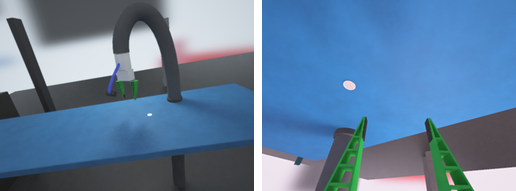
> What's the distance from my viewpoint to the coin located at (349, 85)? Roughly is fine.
approx. 0.22 m
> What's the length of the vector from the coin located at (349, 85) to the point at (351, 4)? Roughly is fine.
approx. 0.13 m
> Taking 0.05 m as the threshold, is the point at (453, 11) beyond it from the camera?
yep
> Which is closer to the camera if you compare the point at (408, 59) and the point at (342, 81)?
the point at (408, 59)
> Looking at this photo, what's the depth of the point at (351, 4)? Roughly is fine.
approx. 0.14 m
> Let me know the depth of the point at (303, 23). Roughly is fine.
approx. 0.15 m
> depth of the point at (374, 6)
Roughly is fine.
approx. 0.14 m
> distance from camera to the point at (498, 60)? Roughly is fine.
approx. 0.18 m
